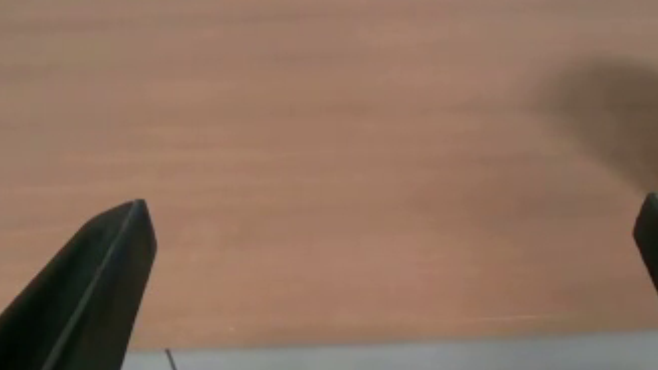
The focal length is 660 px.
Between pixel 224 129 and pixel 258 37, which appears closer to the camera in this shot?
pixel 224 129

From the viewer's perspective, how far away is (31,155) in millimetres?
573

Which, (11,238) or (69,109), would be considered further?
(69,109)

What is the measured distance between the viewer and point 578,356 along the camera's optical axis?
1.416 ft

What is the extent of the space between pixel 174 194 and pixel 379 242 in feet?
0.562

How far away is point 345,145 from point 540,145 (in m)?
0.165

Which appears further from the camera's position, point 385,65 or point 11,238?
point 385,65

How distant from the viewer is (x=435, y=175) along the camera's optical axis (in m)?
0.524

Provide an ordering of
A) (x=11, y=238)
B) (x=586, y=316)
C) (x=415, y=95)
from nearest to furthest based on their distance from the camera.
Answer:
(x=586, y=316), (x=11, y=238), (x=415, y=95)

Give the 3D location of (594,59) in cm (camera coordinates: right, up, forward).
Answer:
(26.8, 12.7, 66.5)

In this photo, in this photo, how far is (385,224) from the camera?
1.587 ft

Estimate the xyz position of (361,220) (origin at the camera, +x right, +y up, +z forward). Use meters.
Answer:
(0.024, -0.027, 0.487)

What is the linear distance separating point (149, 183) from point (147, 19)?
317mm

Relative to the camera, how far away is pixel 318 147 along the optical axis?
563mm

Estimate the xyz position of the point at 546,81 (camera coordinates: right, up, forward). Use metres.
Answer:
(0.209, 0.100, 0.636)

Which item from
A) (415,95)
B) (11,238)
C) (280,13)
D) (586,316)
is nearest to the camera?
(586,316)

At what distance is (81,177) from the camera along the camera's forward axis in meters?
0.546

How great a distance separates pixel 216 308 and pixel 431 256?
0.152m

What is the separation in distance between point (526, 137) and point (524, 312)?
19.9 centimetres

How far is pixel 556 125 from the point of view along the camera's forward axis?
573 mm

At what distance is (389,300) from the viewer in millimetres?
424

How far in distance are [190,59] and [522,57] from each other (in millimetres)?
341

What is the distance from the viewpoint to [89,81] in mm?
671
